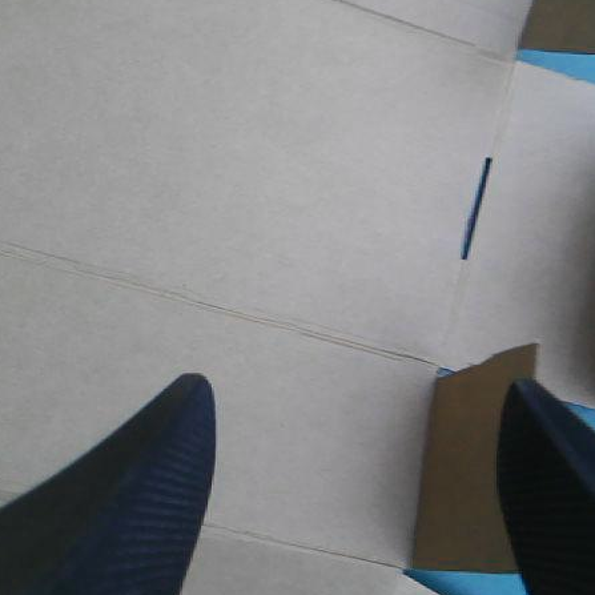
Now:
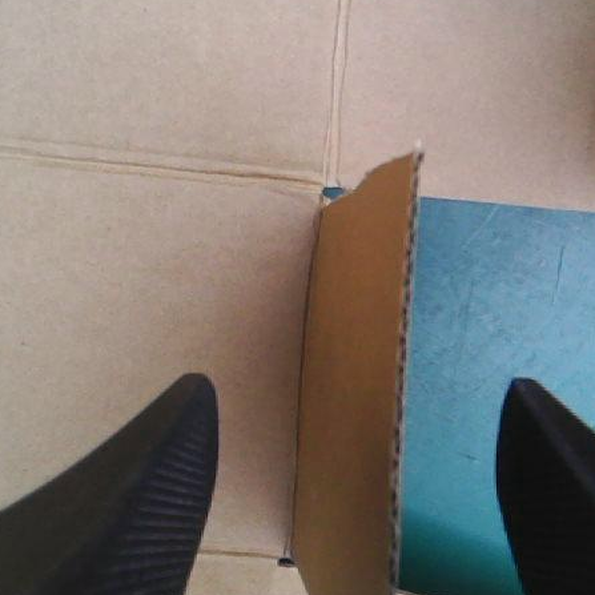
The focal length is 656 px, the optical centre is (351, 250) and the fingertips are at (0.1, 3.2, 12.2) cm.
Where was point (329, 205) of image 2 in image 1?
[448, 374]
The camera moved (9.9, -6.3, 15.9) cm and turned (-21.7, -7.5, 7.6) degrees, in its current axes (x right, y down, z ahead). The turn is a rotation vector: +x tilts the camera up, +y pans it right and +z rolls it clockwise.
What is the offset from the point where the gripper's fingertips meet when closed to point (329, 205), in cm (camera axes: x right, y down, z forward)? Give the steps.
Match in image 1: (448, 374)
Lens distortion: small
With the camera's turn undone = (448, 374) rotated by (21.7, 7.5, -7.6) degrees = (539, 102)
Parallax in x = 539 − 329 = 210 px
Pixels from centre = 539 − 351 = 188 px
Depth = (focal length × move right − pixels from centre × move ahead) ÷ parallax = (656 × 9.9 − 188 × 15.9) ÷ 210 = (6494.4 − 2989.2) ÷ 210 = 3505.2 ÷ 210 = 16.7 cm
Right of the camera = (x − centre x) × depth ÷ focal length = (329 − 351) × 16.7 ÷ 656 = -0.6 cm
Down from the camera = (y − centre y) × depth ÷ focal length = (205 − 250) × 16.7 ÷ 656 = -1.1 cm
From the fingertips = (right, down, depth) − fingertips = (-0.6, -1.1, 16.7) − (0.1, 3.2, 12.2) = (-0.7, -4.3, 4.5) cm
Between the fingers? no
